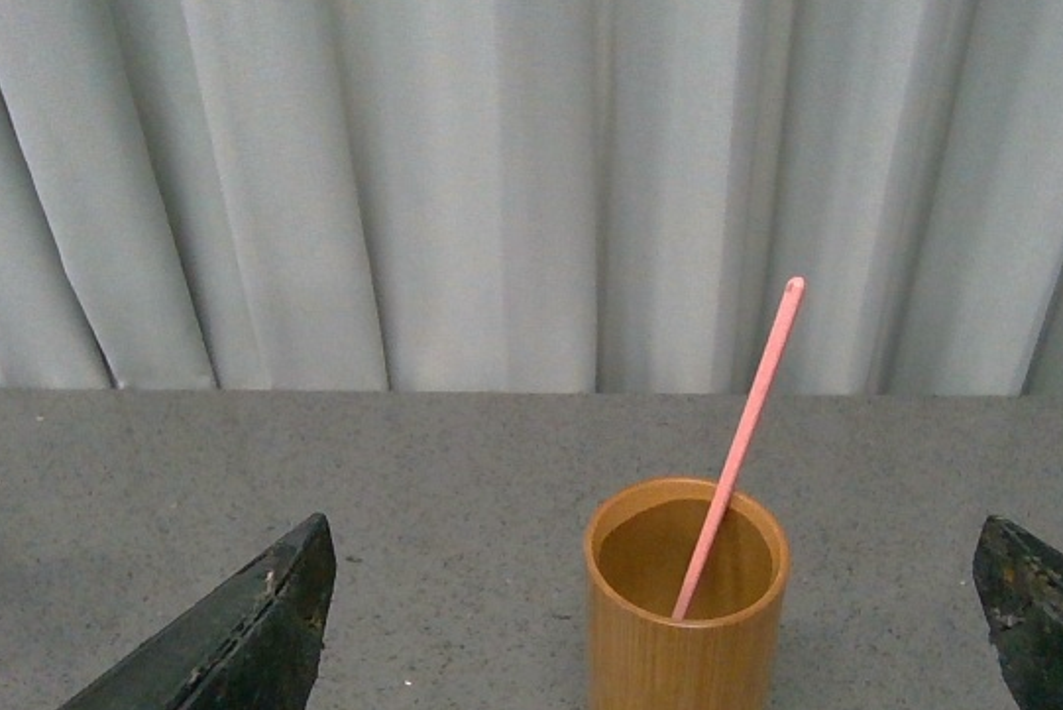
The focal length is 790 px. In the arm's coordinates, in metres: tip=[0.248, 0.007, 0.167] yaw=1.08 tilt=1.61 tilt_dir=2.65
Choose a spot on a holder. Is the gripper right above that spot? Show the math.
Holder: pixel (686, 648)
Where the gripper would land: below the image
Gap right in the image: about 0.028 m
Gap up in the image: about 0.122 m
Image right, in the arm's axes = (cos(yaw), sin(yaw)) = (cos(1.08), sin(1.08)) = (0.471, 0.882)
Image up, in the arm's axes = (-sin(yaw), cos(yaw)) = (-0.882, 0.471)
Move = gap right * image right + gap up * image up = 0.028 * (0.471, 0.882) + 0.122 * (-0.882, 0.471) = (-0.094, 0.082) m
New position = tip + move = (0.248, 0.007) + (-0.094, 0.082) = (0.154, 0.089) m
Length of the move = sqrt((-0.094)^2 + 0.082^2) = 0.125 m
Lined up (within 0.02 m)? 0.125 >= 0.02, so no
